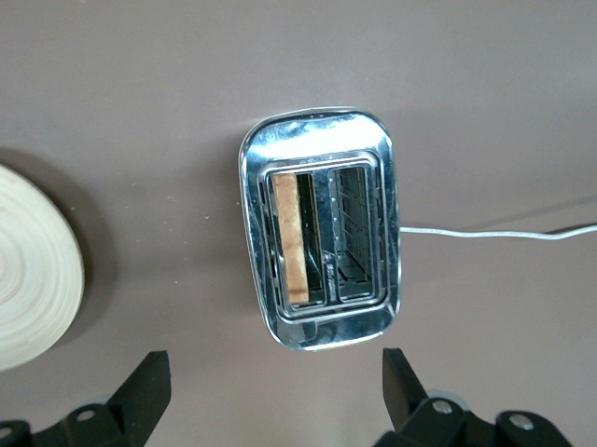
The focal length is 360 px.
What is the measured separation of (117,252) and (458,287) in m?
0.54

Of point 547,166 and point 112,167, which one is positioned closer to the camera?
point 112,167

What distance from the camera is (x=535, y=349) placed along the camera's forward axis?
648mm

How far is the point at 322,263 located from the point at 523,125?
0.41 m

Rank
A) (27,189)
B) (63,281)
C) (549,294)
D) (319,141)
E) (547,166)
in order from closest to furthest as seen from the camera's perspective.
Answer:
(319,141) < (27,189) < (63,281) < (547,166) < (549,294)

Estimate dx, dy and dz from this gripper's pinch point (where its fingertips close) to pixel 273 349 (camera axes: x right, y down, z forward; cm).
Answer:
(-3.3, 14.2, 41.7)

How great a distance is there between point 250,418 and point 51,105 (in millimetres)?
555

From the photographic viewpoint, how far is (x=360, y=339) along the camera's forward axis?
1.294ft

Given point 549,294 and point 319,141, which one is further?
point 549,294

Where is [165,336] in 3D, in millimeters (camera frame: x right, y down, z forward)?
(-208, 172, 553)

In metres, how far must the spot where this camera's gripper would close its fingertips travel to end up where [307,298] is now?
0.21

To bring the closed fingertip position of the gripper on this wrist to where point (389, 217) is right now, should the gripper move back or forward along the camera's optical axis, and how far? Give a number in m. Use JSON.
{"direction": "forward", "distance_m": 0.199}

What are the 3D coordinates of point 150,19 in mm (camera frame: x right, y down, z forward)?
(-188, -258, 448)

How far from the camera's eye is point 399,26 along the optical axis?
0.49 meters

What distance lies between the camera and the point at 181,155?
492mm

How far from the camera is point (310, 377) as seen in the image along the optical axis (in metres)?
0.60

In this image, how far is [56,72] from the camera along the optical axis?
1.472ft

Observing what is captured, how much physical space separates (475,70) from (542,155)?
0.576ft

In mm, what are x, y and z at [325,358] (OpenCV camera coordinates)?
(40, 221, 597)

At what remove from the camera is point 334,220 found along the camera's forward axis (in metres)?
0.36

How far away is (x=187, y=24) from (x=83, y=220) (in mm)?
298

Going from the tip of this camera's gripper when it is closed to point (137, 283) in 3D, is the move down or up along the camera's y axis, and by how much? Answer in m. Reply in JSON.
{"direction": "down", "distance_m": 0.027}

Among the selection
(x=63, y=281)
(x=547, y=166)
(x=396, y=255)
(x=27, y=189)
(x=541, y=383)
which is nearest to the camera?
(x=396, y=255)

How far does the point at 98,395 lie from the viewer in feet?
1.84

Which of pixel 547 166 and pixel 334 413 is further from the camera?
pixel 334 413

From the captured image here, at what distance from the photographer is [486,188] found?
56.0 centimetres

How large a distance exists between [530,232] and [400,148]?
0.883ft
